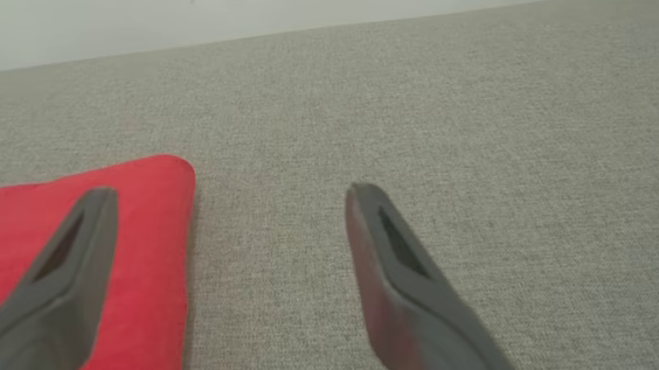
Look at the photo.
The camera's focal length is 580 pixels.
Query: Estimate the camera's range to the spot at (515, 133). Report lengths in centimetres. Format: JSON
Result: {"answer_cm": 28.8}
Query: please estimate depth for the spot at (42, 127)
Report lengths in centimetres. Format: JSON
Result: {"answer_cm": 33.4}
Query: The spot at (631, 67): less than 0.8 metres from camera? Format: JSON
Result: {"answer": true}
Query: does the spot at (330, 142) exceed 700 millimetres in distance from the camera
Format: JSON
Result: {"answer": false}
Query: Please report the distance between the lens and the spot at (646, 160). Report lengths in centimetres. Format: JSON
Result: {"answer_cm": 26.7}
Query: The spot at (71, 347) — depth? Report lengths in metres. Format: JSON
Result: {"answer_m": 0.081}
